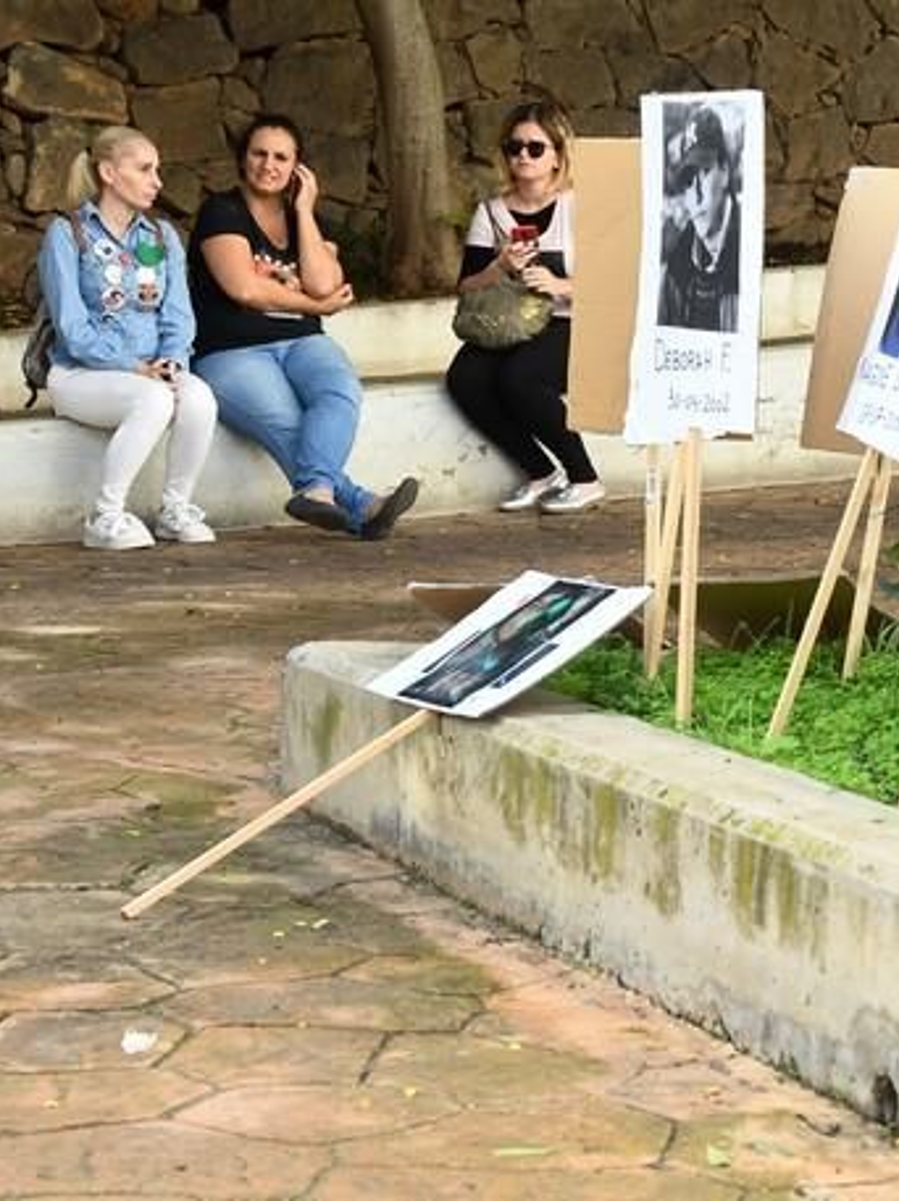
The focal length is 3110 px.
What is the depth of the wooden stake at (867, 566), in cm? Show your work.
Edges: (886, 458), (847, 678)
True span ≈ 38.1 cm
Span in the image = sqrt((886 - 847)^2 + (678 - 458)^2) = 223 px
Depth = focal length * true span / span in the image = 3110 * 38.1 / 223 = 531.3 cm
